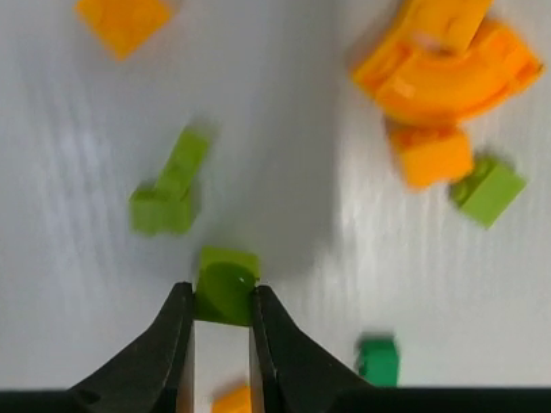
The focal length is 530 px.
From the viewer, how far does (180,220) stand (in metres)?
0.140

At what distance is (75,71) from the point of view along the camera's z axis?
131mm

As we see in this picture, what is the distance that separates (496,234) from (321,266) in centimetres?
4.8

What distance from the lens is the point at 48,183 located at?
142 mm

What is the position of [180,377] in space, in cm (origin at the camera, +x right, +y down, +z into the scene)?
(-1.5, 2.8, 8.5)

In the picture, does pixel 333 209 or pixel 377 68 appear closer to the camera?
pixel 377 68

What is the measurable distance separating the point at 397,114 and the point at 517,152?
0.117ft

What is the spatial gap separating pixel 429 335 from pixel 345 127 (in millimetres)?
70

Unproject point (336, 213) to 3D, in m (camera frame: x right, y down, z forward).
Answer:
(0.016, 0.002, 0.148)

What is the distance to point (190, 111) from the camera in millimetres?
136

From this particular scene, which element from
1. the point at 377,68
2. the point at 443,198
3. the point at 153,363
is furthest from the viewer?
the point at 443,198

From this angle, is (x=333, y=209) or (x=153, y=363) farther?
(x=333, y=209)

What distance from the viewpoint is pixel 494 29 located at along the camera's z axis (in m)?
0.124

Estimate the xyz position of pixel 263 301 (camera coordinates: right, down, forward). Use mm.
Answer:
(-3, 23, 127)

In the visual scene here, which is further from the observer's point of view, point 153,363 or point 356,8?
point 356,8

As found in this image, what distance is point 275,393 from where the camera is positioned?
0.253 feet

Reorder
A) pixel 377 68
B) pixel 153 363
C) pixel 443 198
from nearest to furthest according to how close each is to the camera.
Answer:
1. pixel 153 363
2. pixel 377 68
3. pixel 443 198

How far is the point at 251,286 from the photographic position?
0.143 meters

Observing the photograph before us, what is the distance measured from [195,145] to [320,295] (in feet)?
0.190

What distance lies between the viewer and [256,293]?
0.442 feet

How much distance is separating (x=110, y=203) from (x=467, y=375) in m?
0.121

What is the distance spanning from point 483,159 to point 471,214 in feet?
0.048

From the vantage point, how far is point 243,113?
13.6 cm
